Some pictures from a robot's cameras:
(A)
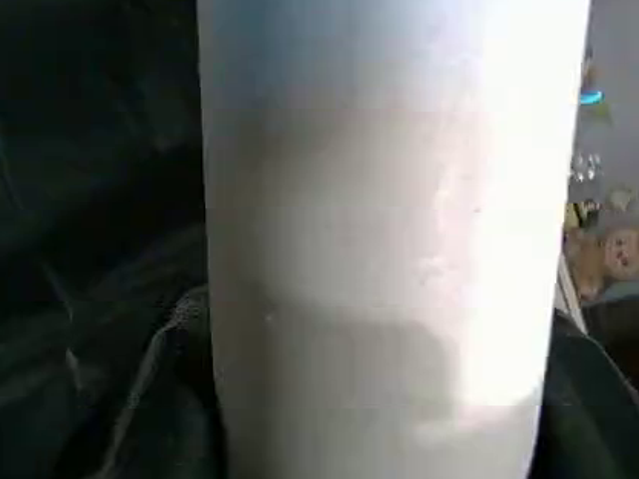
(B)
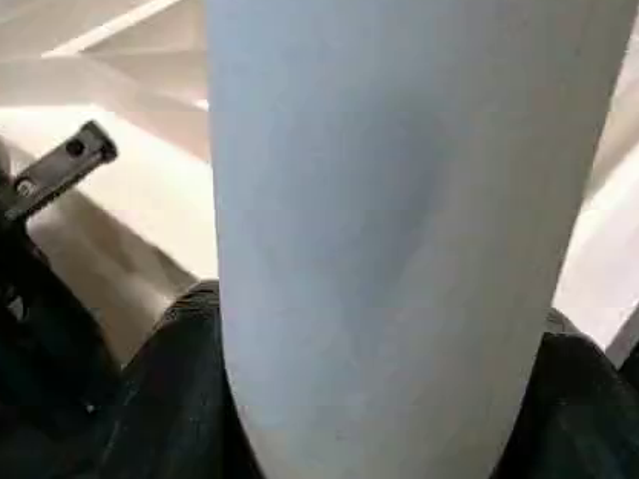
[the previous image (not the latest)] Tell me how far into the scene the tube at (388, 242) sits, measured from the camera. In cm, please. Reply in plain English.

6.0 cm from the camera.

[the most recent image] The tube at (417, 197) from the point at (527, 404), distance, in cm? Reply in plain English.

roughly 3.7 cm

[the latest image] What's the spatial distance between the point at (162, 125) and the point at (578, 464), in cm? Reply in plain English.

Around 28.9 cm, point to point.

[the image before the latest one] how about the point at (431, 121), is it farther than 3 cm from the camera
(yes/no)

Yes

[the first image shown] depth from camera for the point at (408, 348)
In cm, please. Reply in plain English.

It's about 6.3 cm away.

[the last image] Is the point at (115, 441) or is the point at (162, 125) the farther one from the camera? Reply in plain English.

The point at (162, 125) is deeper.

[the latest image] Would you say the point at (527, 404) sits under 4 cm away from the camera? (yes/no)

No

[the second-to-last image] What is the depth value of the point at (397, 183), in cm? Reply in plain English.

The depth is 5.9 cm.

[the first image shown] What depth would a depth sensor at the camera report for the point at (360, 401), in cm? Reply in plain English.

The point at (360, 401) sits about 6.4 cm away.

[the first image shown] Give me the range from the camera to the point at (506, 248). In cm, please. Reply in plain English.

About 6.4 cm.

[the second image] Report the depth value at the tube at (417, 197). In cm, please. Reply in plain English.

About 4.9 cm.

